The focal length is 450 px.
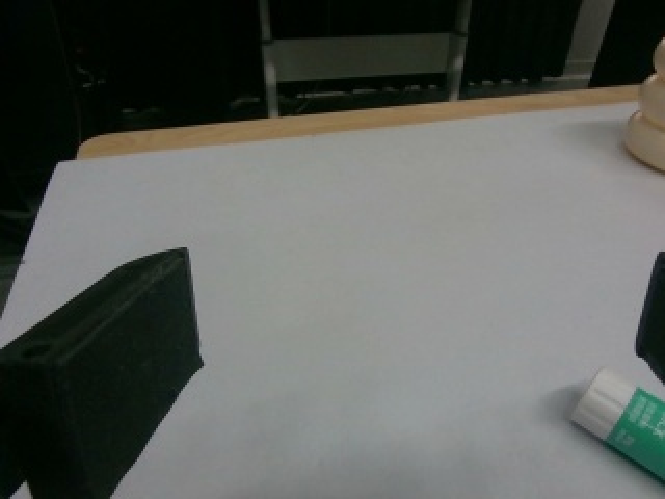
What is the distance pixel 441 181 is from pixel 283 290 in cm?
15.9

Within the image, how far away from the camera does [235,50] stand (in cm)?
166.5

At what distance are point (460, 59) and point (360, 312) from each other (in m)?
1.772

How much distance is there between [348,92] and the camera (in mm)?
2083

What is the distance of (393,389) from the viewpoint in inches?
7.65

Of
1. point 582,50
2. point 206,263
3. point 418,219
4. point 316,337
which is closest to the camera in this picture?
point 316,337

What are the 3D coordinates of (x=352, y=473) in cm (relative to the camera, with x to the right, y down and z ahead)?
(0.7, 8.3, 16.7)

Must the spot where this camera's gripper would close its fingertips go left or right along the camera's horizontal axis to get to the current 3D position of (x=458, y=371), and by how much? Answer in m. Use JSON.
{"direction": "right", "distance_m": 0.037}

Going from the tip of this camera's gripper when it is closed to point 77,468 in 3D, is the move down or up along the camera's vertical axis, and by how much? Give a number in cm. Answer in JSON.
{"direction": "down", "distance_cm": 2.0}

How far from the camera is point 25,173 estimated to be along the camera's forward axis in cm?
132.4

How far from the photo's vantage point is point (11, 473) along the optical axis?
58mm

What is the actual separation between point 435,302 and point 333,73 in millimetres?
1654

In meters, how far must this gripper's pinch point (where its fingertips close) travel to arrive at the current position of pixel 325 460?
0.096

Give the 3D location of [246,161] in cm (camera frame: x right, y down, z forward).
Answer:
(-6.7, -7.0, 36.5)

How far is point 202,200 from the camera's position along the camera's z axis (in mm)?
319

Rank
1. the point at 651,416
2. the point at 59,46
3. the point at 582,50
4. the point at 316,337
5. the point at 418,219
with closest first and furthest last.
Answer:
the point at 651,416 < the point at 316,337 < the point at 418,219 < the point at 59,46 < the point at 582,50

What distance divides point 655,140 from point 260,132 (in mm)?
352

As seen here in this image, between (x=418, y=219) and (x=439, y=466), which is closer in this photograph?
(x=439, y=466)

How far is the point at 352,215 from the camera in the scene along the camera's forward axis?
11.88 inches

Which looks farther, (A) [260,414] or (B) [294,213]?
(B) [294,213]

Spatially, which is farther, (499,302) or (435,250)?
(435,250)

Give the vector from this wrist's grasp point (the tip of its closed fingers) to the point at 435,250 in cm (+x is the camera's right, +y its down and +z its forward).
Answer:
(4.3, -0.7, 15.9)

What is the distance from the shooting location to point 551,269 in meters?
0.255

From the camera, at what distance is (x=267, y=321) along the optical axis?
228mm

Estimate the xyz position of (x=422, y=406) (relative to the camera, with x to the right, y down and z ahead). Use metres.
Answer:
(0.038, 0.066, 0.187)

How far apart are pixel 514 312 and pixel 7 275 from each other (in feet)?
4.577

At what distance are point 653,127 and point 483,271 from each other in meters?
0.228
